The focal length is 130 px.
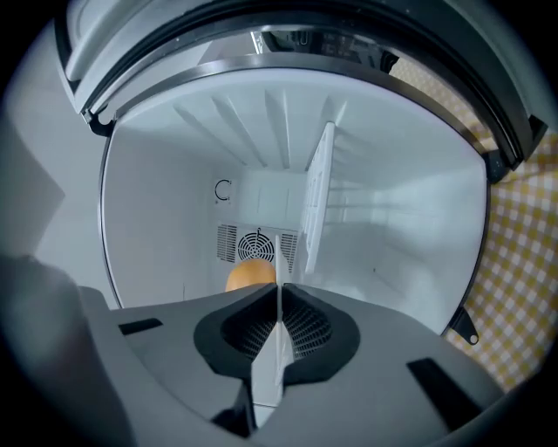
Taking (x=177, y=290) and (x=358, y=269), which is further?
(x=358, y=269)

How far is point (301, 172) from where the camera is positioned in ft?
0.821

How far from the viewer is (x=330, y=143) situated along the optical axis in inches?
3.47

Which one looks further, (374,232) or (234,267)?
(234,267)

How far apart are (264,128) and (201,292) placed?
0.381m

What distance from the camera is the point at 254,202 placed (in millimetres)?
278

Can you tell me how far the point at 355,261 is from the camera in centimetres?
26.9

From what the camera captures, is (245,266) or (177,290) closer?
(245,266)

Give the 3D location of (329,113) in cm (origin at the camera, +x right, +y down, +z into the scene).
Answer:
(3.6, -7.8, 7.8)

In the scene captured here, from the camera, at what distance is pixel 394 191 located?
0.191 m

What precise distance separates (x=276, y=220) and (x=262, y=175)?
0.101 metres

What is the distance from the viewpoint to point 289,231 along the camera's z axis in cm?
27.9

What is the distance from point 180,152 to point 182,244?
0.171 metres

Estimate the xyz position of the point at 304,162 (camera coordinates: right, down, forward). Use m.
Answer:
(0.037, -0.087, 0.192)

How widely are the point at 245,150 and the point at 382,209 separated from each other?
269 mm

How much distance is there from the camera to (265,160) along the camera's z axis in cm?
20.6

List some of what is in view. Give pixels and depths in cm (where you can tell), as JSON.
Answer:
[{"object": "plate", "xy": [276, 349]}, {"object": "bun", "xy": [251, 274], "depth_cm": 13.7}]

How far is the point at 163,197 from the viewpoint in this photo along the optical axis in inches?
6.63
